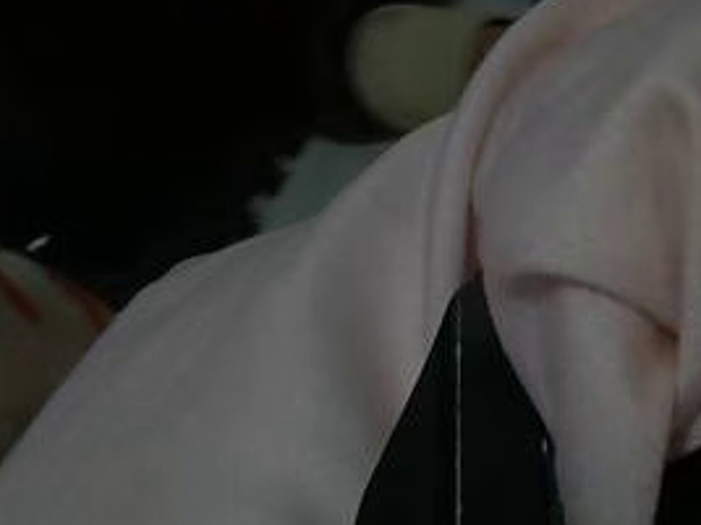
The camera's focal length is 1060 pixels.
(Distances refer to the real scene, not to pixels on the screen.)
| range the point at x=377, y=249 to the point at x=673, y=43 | 0.055 m |
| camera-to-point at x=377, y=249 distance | 0.128 m |
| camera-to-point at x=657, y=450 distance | 0.067 m |
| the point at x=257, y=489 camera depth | 0.113 m |
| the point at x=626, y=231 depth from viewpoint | 0.072 m |
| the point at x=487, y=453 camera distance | 0.075 m |
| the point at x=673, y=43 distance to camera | 0.079 m |
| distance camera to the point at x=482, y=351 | 0.084 m |
